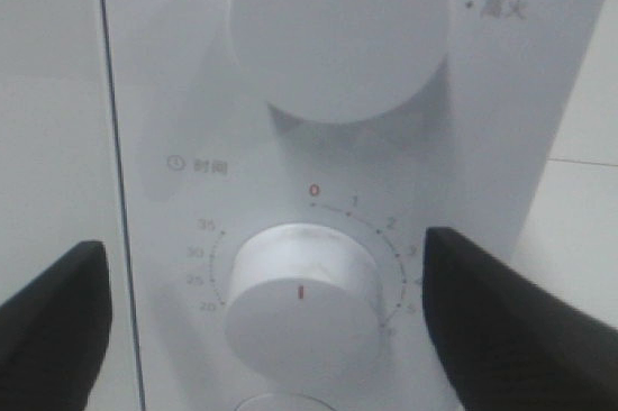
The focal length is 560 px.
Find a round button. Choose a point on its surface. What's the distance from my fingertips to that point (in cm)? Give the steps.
Where the fingertips would meet: at (259, 272), depth ≈ 12.0 cm
Round button: at (339, 19), depth ≈ 8.9 cm
Forward = object depth − fingertip depth = 8.9 − 12.0 = -3.1 cm
Right of the fingertips ≈ 1.3 cm
Down from the fingertips ≈ -4.8 cm
Distance = √(forward² + right² + down²) = √((-3.1)² + 1.3² + (-4.8)²) = 5.9 cm
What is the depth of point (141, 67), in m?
0.115
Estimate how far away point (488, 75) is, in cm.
10.7
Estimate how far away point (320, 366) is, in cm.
12.9
